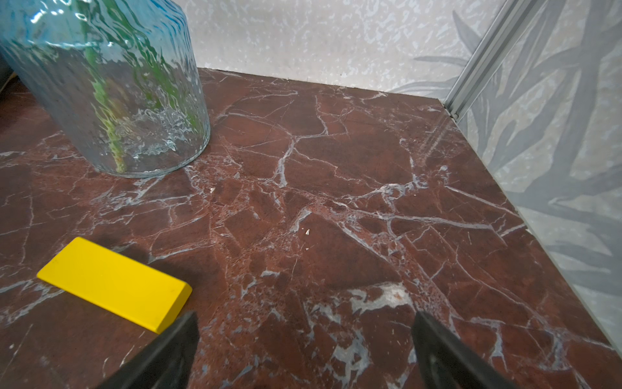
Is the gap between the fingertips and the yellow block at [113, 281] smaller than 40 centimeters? yes
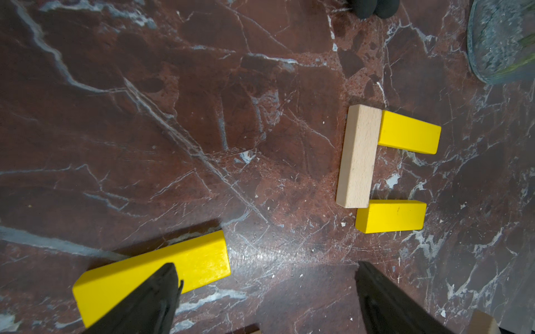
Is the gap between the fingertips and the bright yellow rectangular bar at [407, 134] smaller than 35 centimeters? yes
